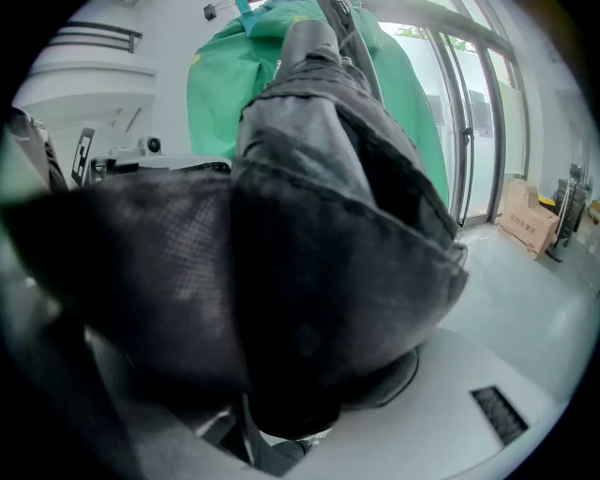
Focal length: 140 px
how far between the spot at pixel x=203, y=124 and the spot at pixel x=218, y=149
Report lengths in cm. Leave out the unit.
5.0

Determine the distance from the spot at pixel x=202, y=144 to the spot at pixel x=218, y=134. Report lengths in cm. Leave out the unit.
2.7

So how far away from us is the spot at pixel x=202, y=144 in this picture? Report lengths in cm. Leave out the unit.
15.0

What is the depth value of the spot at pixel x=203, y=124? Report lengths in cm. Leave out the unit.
14.3

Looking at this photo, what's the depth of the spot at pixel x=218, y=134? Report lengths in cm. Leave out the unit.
15.2

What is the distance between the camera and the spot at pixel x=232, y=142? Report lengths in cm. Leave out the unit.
16.0

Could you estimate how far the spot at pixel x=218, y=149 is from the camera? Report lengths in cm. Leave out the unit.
15.7

